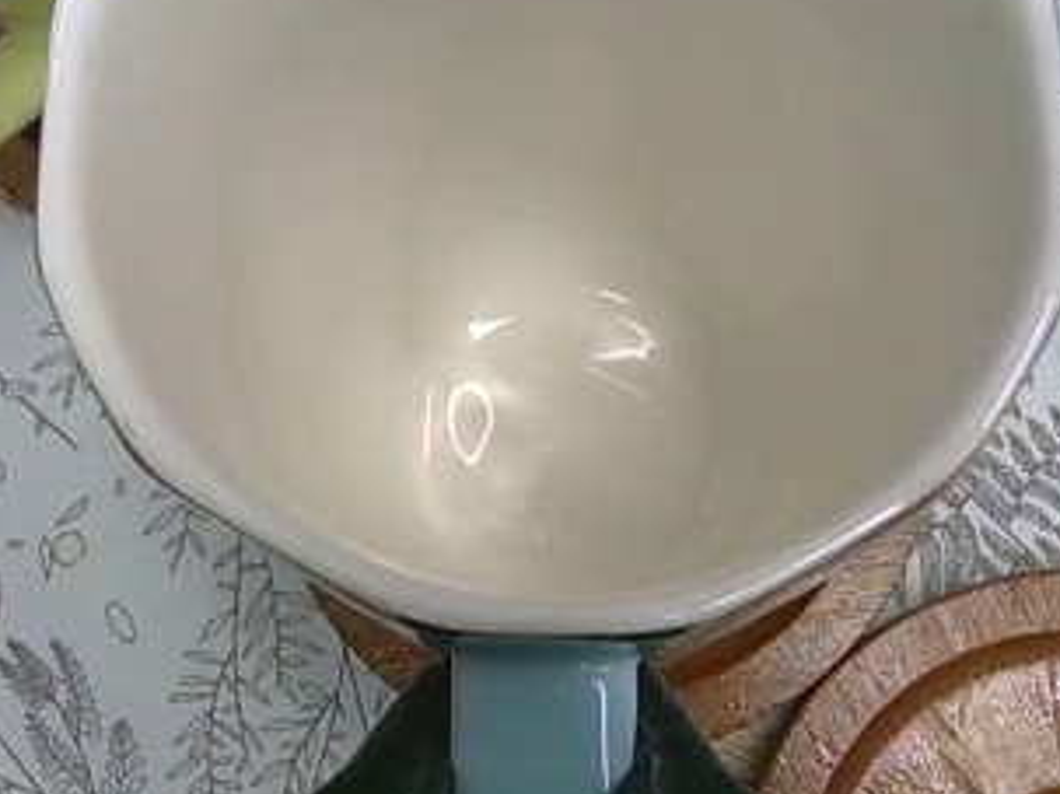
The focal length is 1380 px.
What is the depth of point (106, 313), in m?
0.106
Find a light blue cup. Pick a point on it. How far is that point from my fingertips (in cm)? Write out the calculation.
Where the fingertips would meet: at (541, 699), depth ≈ 14.9 cm
Light blue cup: at (557, 194), depth ≈ 15.4 cm
Ahead = object depth − fingertip depth = 15.4 − 14.9 = 0.5 cm
Right of the fingertips ≈ 0.2 cm
Down from the fingertips ≈ -5.6 cm
Total distance = √(ahead² + right² + down²) = √(0.5² + 0.2² + (-5.6)²) = 5.6 cm
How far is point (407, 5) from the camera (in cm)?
13.3
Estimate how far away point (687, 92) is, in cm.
14.2
